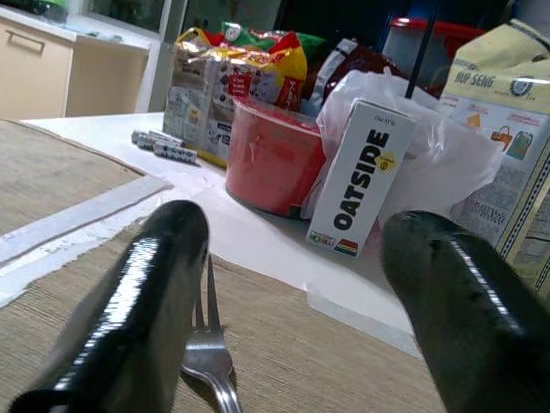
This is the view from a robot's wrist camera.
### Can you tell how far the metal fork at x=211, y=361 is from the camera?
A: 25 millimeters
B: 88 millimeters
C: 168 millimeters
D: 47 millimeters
C

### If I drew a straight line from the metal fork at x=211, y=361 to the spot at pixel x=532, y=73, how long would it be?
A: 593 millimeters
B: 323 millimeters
B

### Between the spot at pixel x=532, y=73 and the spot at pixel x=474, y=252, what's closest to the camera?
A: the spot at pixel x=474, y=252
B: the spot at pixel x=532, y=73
A

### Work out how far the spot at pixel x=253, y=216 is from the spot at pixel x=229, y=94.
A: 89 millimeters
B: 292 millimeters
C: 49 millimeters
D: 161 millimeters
D

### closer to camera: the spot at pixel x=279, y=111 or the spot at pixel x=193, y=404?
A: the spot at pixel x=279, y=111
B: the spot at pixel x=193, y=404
B

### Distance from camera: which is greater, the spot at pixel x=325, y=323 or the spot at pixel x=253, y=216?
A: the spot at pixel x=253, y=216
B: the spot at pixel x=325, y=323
A

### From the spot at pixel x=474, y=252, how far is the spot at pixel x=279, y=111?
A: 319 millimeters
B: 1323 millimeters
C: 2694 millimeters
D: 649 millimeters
A

